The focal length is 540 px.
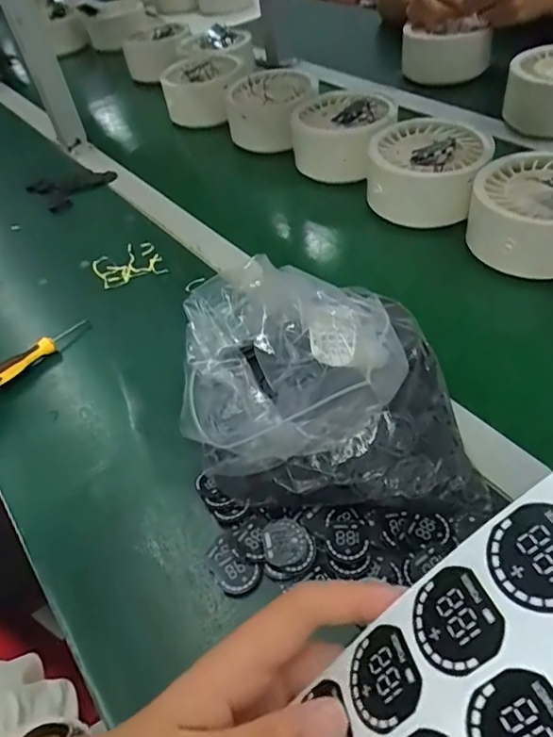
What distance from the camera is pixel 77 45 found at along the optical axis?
117.4cm

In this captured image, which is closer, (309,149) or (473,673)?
(473,673)

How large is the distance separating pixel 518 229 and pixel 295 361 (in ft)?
1.00

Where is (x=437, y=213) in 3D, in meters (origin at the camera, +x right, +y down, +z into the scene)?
(0.179, -0.173, 0.600)

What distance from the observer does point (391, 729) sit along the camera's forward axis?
0.543 feet

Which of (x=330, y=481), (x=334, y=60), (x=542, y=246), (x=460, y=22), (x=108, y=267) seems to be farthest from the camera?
(x=334, y=60)

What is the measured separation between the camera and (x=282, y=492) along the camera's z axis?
38.8 cm

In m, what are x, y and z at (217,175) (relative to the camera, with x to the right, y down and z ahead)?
(-0.097, -0.318, 0.887)

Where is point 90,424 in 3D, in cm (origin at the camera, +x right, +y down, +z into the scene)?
(-16.9, 5.1, 48.9)

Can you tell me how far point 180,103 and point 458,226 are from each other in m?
0.52

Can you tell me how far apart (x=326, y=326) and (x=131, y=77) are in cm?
92.3

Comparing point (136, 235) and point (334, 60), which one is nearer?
point (136, 235)

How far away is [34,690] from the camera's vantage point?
30.3 cm

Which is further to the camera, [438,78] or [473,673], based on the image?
[438,78]

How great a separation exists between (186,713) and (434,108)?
73.8 cm

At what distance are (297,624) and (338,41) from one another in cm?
117.4

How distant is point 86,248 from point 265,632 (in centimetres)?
69.0

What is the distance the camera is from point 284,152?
756 mm

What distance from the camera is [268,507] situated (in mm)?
391

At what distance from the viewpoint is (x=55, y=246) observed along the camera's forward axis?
779 millimetres

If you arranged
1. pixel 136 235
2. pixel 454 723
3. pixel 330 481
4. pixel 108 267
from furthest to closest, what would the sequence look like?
pixel 136 235, pixel 108 267, pixel 330 481, pixel 454 723

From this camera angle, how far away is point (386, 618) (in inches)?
7.34

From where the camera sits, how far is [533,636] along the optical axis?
0.15 metres
